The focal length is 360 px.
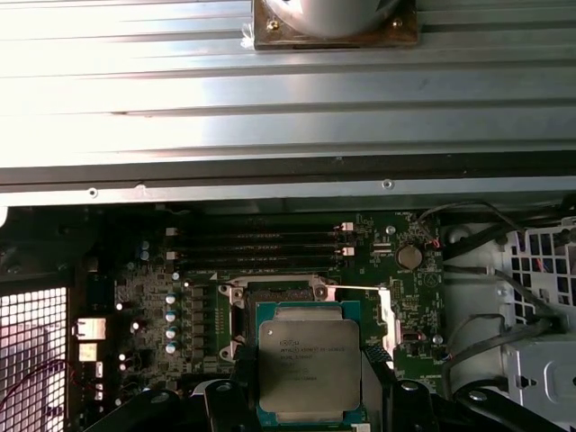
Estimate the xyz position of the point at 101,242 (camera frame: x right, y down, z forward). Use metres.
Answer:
(-0.164, 0.019, 0.310)

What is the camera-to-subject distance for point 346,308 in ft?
0.527

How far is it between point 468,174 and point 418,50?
0.217 meters

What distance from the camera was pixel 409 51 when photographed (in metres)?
0.328

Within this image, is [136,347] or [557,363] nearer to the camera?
[557,363]

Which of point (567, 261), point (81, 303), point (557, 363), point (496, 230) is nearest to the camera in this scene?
point (557, 363)

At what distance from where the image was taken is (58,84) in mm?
339

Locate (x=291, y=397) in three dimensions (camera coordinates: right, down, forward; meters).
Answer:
(0.001, 0.072, 0.144)

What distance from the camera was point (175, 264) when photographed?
30.1cm

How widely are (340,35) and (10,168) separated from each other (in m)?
0.279

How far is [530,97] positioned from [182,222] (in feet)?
1.093

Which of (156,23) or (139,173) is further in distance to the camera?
(156,23)

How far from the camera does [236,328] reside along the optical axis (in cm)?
30.3

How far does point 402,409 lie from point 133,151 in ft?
1.039

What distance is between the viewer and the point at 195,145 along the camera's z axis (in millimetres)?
327

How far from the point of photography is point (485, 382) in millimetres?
303

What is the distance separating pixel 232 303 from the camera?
11.92 inches

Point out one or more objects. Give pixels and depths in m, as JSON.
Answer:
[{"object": "thin locking lever", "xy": [353, 288], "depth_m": 0.307}]
